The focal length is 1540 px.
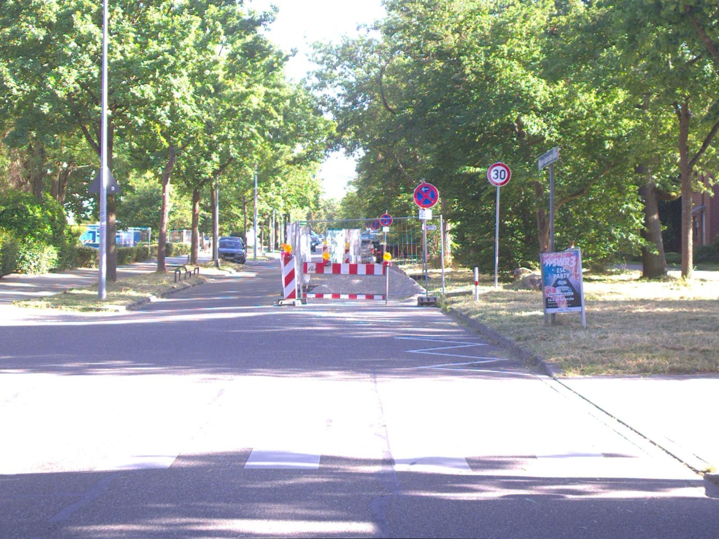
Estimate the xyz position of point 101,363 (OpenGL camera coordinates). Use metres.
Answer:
(-3.21, -1.16, -19.16)

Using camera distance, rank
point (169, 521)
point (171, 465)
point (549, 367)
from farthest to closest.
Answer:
point (549, 367) > point (171, 465) > point (169, 521)

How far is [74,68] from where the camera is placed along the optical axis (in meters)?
41.2

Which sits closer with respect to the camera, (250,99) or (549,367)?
(549,367)

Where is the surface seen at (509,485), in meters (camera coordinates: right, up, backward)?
(0.93, -1.34, -9.59)

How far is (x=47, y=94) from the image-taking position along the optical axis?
1732 inches

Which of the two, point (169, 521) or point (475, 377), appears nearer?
point (169, 521)

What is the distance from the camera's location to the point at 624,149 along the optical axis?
43.8 metres

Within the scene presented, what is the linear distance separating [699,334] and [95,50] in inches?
1011

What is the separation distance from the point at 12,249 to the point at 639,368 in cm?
3605

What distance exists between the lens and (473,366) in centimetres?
1823

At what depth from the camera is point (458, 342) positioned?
73.6 feet

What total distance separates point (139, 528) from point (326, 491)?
1.46 m

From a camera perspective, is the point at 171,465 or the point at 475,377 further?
the point at 475,377

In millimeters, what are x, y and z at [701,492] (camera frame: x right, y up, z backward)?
(2102, -1364, -9466)

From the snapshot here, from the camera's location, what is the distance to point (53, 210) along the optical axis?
6102cm

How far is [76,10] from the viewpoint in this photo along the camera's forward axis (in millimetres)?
42426

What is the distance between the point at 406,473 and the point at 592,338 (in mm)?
10209

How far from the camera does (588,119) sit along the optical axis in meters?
43.7

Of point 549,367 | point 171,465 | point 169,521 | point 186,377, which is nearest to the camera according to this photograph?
point 169,521

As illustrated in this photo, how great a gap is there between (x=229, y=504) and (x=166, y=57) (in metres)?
35.0

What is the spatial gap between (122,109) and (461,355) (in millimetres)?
24534

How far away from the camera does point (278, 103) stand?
59.3m
